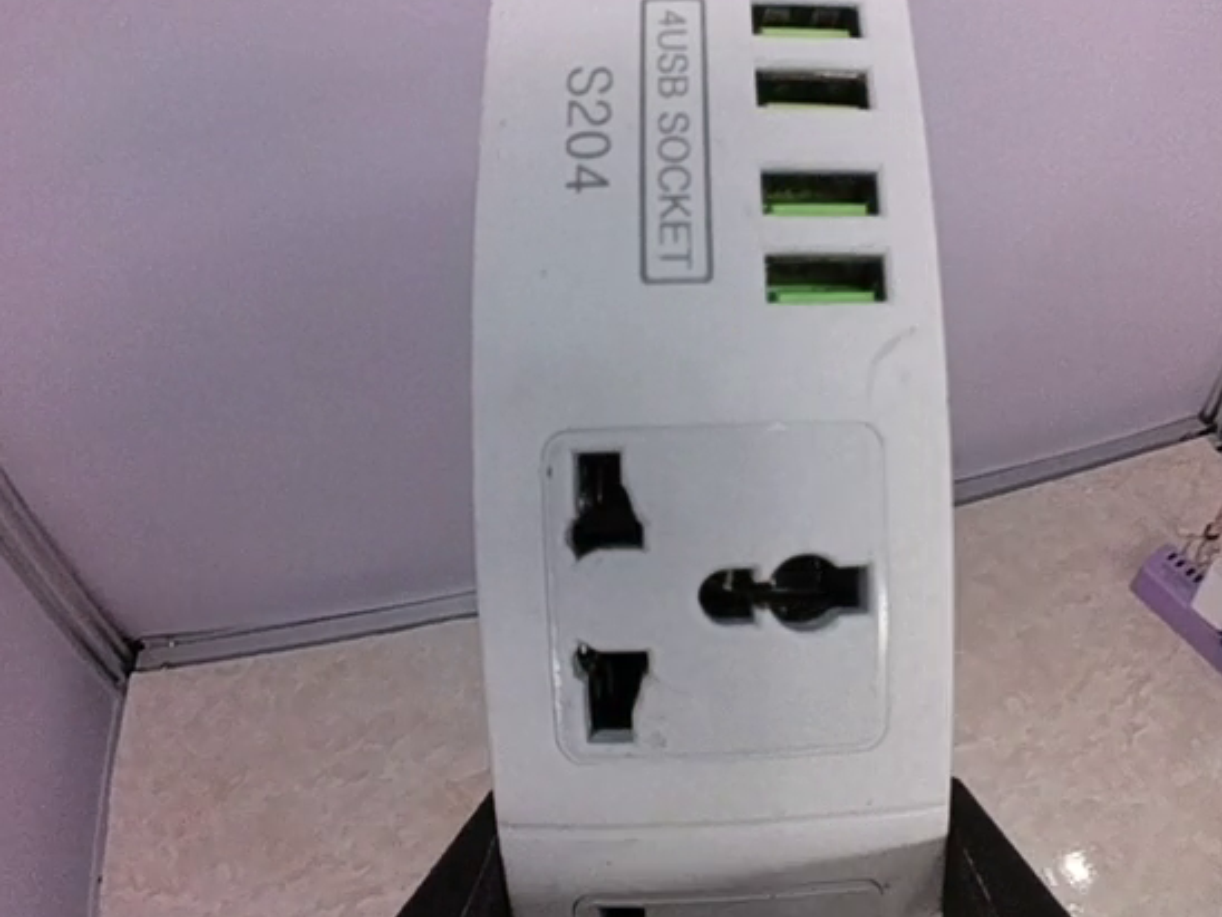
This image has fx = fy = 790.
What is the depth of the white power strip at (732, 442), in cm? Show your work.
Physical size: about 4.7 cm
Edges: (476, 442), (948, 442)
Size in pixels = 948 - 476 = 472 px
Depth = focal length * physical size / size in pixels = 790 * 4.7 / 472 = 7.9 cm
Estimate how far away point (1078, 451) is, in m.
0.755
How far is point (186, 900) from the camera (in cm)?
39.8
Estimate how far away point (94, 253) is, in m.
0.373
